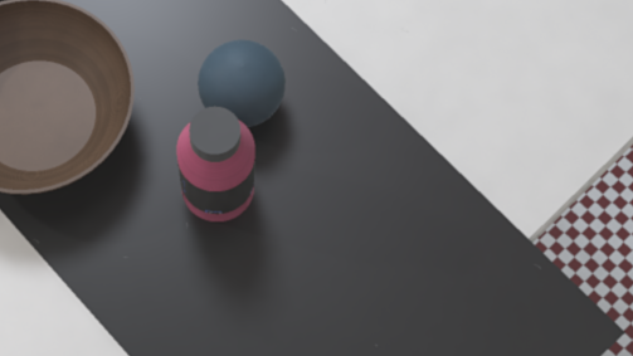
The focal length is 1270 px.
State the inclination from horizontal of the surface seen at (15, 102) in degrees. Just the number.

0

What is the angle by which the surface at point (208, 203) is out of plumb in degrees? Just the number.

0

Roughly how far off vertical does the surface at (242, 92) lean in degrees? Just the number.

54

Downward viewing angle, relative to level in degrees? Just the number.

69

